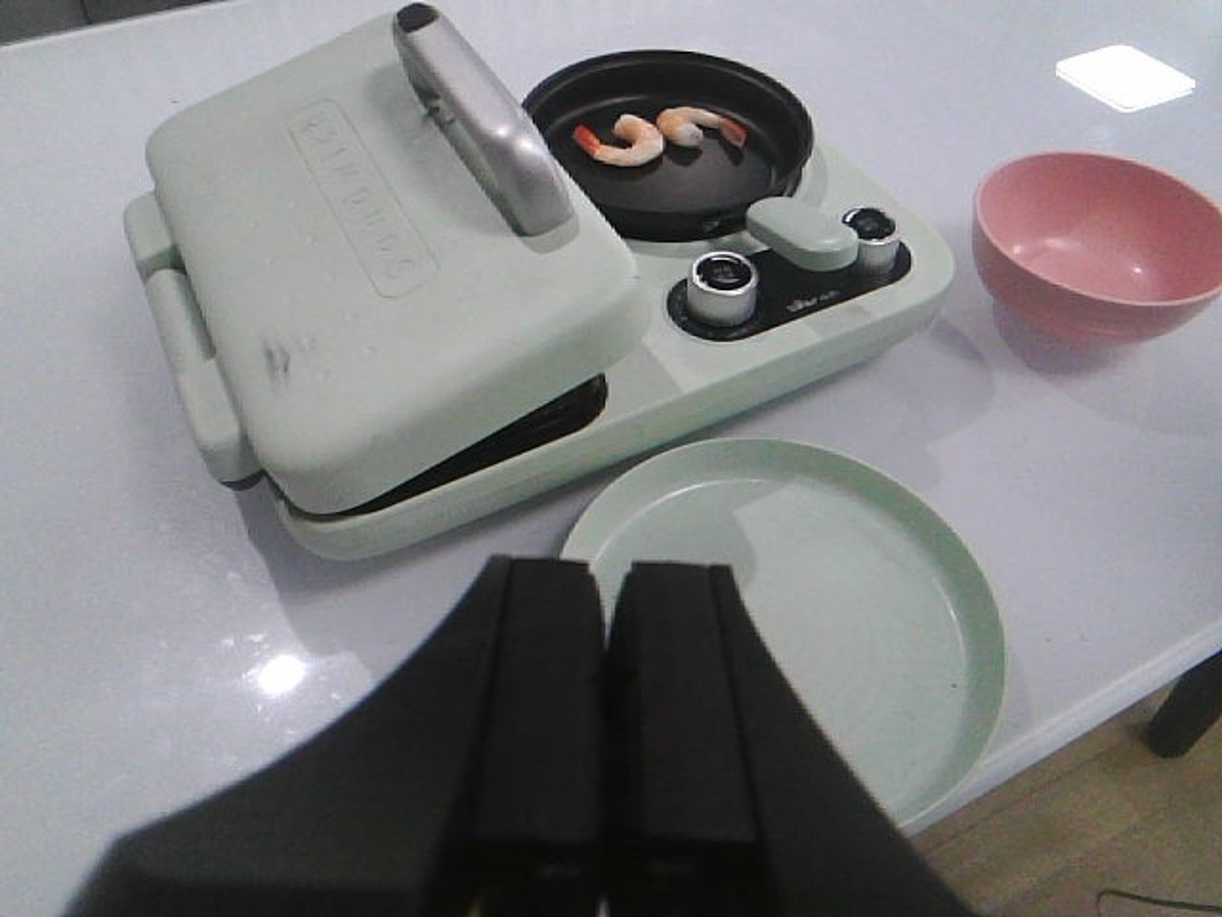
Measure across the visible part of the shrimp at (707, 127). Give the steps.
True size ≈ 5.0 cm
Edges: (657, 127), (741, 127)
Apparent size = 741 - 657 = 84 px
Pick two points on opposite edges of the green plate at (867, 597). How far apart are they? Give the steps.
True size ≈ 17.9 cm
Edges: (643, 462), (994, 724)
Apparent size = √((994 - 643)² + (724 - 462)²) = 438 px
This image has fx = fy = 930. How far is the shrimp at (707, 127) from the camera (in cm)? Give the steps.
Distance = focal length × true size / apparent size = 930 × 5.0 / 84 = 55.4 cm
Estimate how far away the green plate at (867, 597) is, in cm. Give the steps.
Distance = focal length × true size / apparent size = 930 × 17.9 / 438 = 38.0 cm
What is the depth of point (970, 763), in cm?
34.7
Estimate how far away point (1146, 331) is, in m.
0.476
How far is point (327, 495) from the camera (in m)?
0.352
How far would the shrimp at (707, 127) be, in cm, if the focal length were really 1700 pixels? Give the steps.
Distance = focal length × true size / apparent size = 1700 × 5.0 / 84 = 101.2 cm
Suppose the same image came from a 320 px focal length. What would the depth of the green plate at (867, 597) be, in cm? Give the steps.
Distance = focal length × true size / apparent size = 320 × 17.9 / 438 = 13.1 cm
